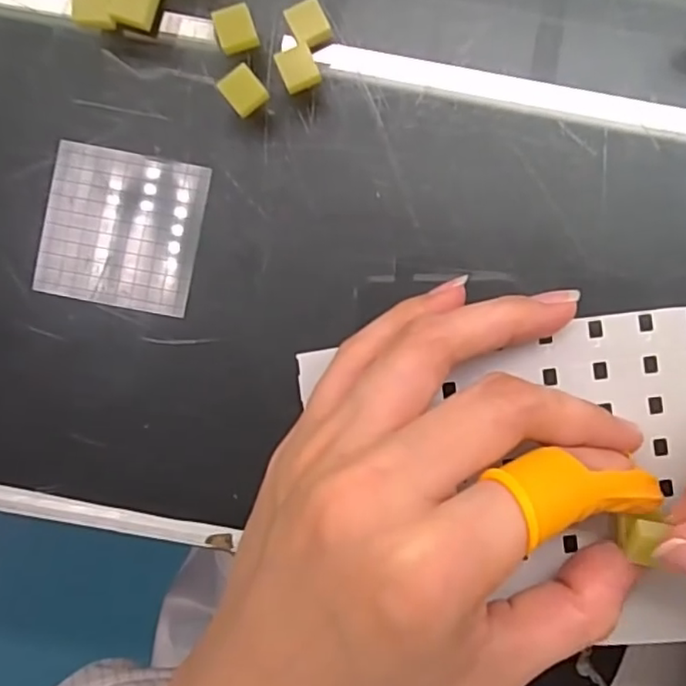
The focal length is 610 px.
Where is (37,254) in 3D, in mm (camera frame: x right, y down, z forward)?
(-1152, -340, 2449)

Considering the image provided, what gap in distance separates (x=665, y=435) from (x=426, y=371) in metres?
0.08

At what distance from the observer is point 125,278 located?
96.43 inches

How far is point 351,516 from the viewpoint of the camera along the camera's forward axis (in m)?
0.13

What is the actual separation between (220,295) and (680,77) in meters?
2.00

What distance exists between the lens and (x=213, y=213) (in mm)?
2444

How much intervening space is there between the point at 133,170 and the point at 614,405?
8.172 feet

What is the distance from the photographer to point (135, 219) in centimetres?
243.5

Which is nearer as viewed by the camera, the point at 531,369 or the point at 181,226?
the point at 531,369

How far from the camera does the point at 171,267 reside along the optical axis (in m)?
2.44

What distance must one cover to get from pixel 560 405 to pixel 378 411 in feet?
0.15

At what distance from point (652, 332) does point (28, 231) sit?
2.60 metres

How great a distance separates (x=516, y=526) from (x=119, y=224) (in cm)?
252.2

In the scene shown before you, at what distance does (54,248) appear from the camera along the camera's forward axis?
244.6 cm

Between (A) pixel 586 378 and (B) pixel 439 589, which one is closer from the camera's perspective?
(B) pixel 439 589

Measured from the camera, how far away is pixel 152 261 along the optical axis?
245.6 cm

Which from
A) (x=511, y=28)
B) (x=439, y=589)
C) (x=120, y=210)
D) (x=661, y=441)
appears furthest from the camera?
(x=120, y=210)

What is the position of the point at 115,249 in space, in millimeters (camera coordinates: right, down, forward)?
(-864, -363, 2438)

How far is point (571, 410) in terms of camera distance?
14.8cm

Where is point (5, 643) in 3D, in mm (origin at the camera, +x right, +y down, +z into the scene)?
(-785, 704, 1562)

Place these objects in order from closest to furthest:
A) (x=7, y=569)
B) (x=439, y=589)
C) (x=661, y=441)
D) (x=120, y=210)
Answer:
1. (x=439, y=589)
2. (x=661, y=441)
3. (x=7, y=569)
4. (x=120, y=210)

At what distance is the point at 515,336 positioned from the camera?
0.16 m

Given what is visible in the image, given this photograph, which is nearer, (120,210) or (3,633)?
(3,633)
